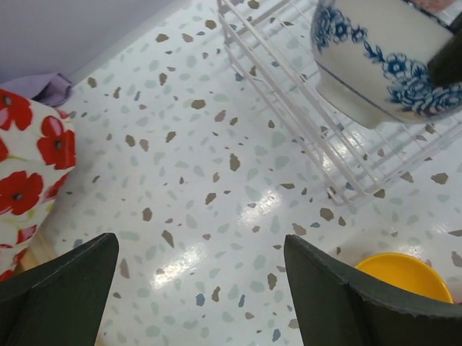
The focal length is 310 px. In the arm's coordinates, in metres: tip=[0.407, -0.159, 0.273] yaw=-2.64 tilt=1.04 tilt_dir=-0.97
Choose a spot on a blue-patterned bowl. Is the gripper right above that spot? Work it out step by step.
Blue-patterned bowl: pixel (374, 47)
Going straight down, the gripper lands at: (240, 246)
Gap right in the picture ≈ 0.088 m
Gap up in the picture ≈ 0.093 m
Picture right, in the arm's axes = (cos(yaw), sin(yaw)) = (cos(-2.64), sin(-2.64)) = (-0.877, -0.481)
Picture up, in the arm's axes = (-sin(yaw), cos(yaw)) = (0.481, -0.877)
Move = gap right × picture right + gap up × picture up = 0.088 × (-0.877, -0.481) + 0.093 × (0.481, -0.877) = (-0.032, -0.124) m
New position = tip + move = (0.407, -0.159) + (-0.032, -0.124) = (0.375, -0.283) m
Distance to move = √((-0.032)² + (-0.124)²) = 0.128 m
Lined up (within 0.02 m)? 0.128 ≥ 0.02, so no
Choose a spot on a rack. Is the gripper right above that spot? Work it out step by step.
Rack: pixel (358, 159)
Going straight down, the gripper lands at: (240, 246)
Gap right in the picture ≈ 0.156 m
Gap up in the picture ≈ 0.112 m
Picture right, in the arm's axes = (cos(yaw), sin(yaw)) = (cos(-2.64), sin(-2.64)) = (-0.877, -0.481)
Picture up, in the arm's axes = (-sin(yaw), cos(yaw)) = (0.481, -0.877)
Move = gap right × picture right + gap up × picture up = 0.156 × (-0.877, -0.481) + 0.112 × (0.481, -0.877) = (-0.083, -0.173) m
New position = tip + move = (0.407, -0.159) + (-0.083, -0.173) = (0.324, -0.332) m
Distance to move = √((-0.083)² + (-0.173)²) = 0.192 m
Lined up (within 0.02 m)? 0.192 ≥ 0.02, so no
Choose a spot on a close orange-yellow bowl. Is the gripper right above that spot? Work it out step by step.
Close orange-yellow bowl: pixel (400, 269)
Going straight down, the gripper lands at: (240, 246)
Gap right in the picture ≈ 0.182 m
Gap up in the picture ≈ -0.027 m
Picture right, in the arm's axes = (cos(yaw), sin(yaw)) = (cos(-2.64), sin(-2.64)) = (-0.877, -0.481)
Picture up, in the arm's axes = (-sin(yaw), cos(yaw)) = (0.481, -0.877)
Move = gap right × picture right + gap up × picture up = 0.182 × (-0.877, -0.481) + (-0.027) × (0.481, -0.877) = (-0.173, -0.064) m
New position = tip + move = (0.407, -0.159) + (-0.173, -0.064) = (0.234, -0.223) m
Distance to move = √((-0.173)² + (-0.064)²) = 0.184 m
Lined up (within 0.02 m)? 0.184 ≥ 0.02, so no
